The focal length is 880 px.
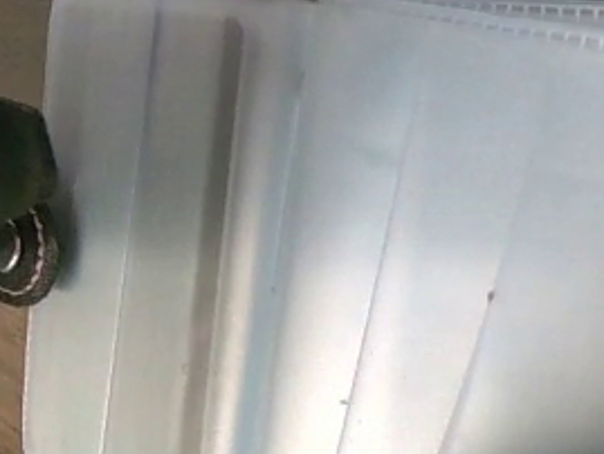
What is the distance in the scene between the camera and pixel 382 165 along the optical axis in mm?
107

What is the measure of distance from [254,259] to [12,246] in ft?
0.196

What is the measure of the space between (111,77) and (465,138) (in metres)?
0.079

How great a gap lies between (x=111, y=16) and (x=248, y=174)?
45 millimetres

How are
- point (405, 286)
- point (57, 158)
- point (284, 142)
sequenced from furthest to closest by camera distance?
point (57, 158) > point (284, 142) > point (405, 286)

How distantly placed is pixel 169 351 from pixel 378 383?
49mm

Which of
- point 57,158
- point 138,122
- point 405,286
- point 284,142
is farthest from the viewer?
point 57,158

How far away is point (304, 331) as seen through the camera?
11.9cm

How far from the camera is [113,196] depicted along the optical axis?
157mm

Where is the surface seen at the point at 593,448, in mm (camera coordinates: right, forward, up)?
(30, 85, -22)

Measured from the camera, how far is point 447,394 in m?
0.099

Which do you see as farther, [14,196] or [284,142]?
[14,196]

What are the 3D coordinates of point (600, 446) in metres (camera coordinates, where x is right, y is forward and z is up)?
(0.030, 0.084, -0.022)

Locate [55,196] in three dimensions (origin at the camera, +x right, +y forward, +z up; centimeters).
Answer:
(-4.5, 17.3, 0.5)

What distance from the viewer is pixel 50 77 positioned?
0.568ft

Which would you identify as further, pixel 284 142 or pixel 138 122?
pixel 138 122

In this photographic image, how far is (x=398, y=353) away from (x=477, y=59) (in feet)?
0.117

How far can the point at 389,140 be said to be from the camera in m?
0.107

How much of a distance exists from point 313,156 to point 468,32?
0.098ft

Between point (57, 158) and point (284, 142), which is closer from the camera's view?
point (284, 142)

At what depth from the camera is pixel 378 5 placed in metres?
0.108

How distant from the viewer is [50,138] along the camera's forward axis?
17.4cm

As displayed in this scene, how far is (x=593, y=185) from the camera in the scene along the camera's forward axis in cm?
8.5
